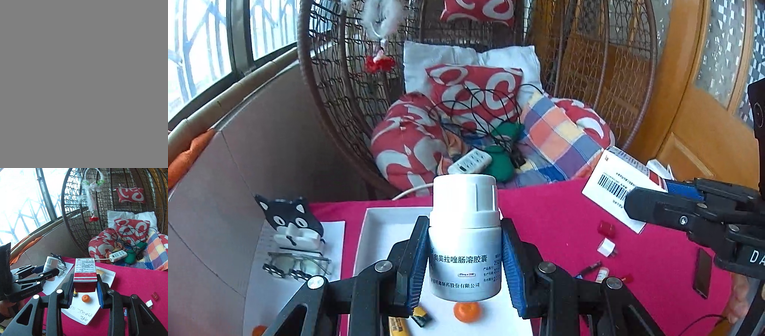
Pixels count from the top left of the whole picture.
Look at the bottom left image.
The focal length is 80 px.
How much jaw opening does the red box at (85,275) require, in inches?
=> 1.2 inches.
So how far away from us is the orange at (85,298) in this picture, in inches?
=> 13.1 inches.
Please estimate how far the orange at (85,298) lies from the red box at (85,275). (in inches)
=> 11.3 inches.
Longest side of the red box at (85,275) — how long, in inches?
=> 2.2 inches.
